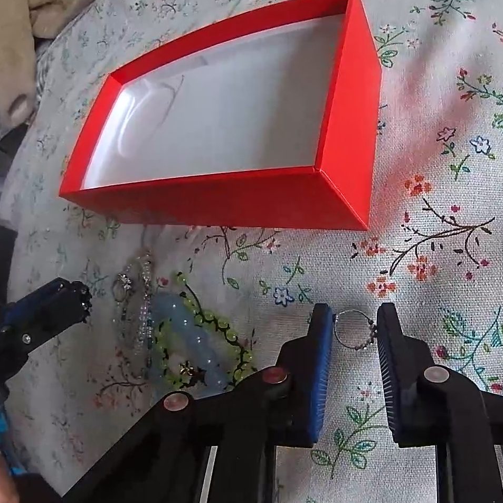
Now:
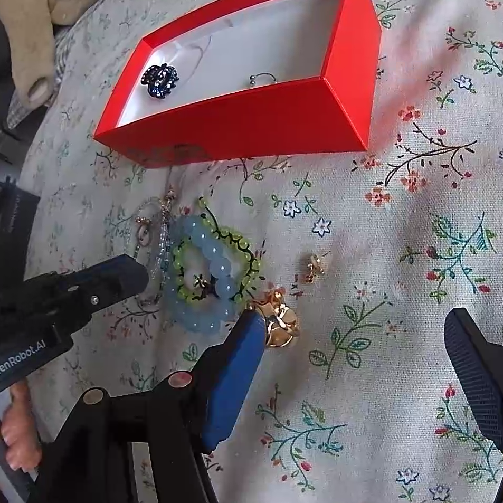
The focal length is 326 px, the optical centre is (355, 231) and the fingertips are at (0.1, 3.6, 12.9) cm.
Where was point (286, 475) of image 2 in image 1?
out of view
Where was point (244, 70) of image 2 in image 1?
[223, 121]
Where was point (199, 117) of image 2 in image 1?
[173, 191]
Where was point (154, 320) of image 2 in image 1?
[141, 393]
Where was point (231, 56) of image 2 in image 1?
[209, 101]
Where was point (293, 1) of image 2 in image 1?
[279, 35]
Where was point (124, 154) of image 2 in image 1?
[94, 210]
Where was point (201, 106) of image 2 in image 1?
[175, 182]
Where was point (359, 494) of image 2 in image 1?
out of view
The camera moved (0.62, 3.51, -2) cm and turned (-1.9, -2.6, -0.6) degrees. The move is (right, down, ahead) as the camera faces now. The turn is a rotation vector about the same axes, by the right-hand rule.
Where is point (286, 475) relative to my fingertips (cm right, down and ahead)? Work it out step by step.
Match in image 1: out of view, so can't triangulate
Depth ≈ 12.1 cm
Right of the camera ≈ -3.3 cm
Down from the camera ≈ 11.7 cm
Offset = (right, down, depth) − fingertips = (-3.3, 11.7, 12.1) − (0.1, 3.6, 12.9) = (-3.4, 8.1, -0.8) cm
Between the fingers? no
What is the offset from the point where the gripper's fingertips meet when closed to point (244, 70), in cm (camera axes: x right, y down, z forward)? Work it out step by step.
Match in image 1: (223, 121)
Lens distortion: too large to triangulate
Depth ≈ 15.5 cm
Right of the camera ≈ -6.1 cm
Down from the camera ≈ -8.7 cm
Offset = (right, down, depth) − fingertips = (-6.1, -8.7, 15.5) − (0.1, 3.6, 12.9) = (-6.2, -12.3, 2.6) cm
Between the fingers? no
